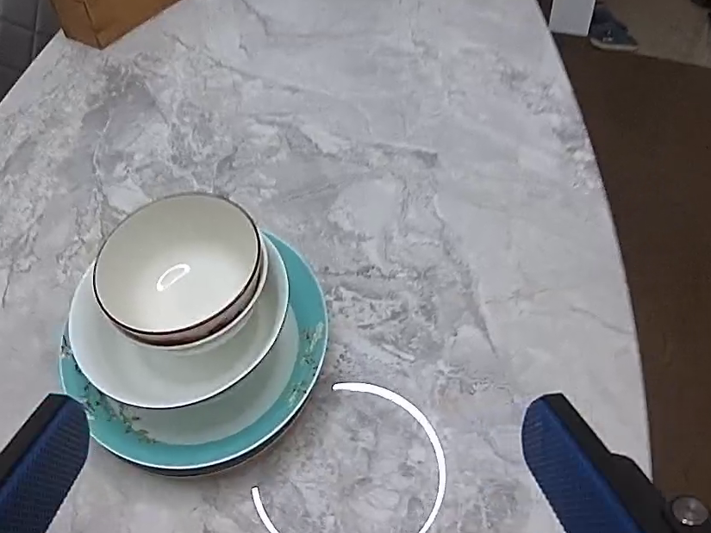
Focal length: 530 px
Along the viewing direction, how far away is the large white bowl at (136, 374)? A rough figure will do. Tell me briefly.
The large white bowl at (136, 374) lies at roughly 13 in from the camera.
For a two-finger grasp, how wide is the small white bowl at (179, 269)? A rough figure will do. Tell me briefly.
The span of the small white bowl at (179, 269) from edge to edge is 5 in.
